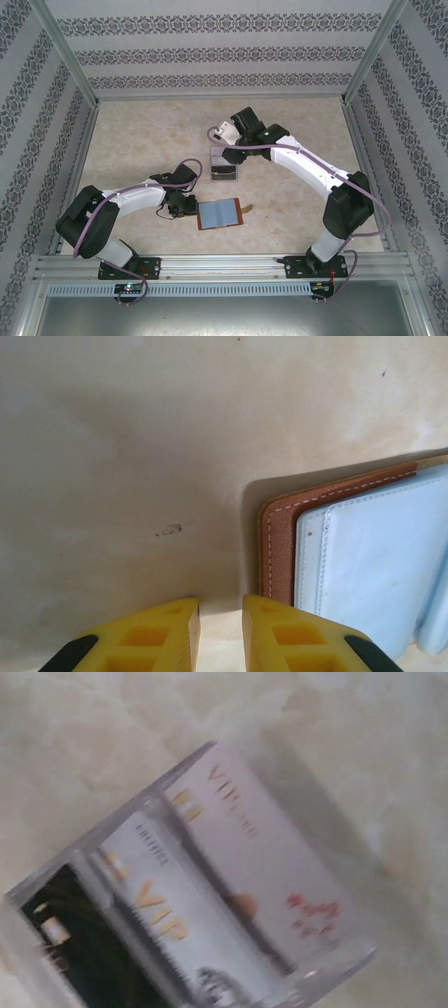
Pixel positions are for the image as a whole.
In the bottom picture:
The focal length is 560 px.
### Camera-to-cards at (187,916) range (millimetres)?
approximately 214 millimeters

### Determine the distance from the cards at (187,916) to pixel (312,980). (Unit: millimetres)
approximately 54 millimeters

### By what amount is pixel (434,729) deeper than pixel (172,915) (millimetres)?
approximately 97 millimeters

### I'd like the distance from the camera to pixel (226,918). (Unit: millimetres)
approximately 210 millimeters

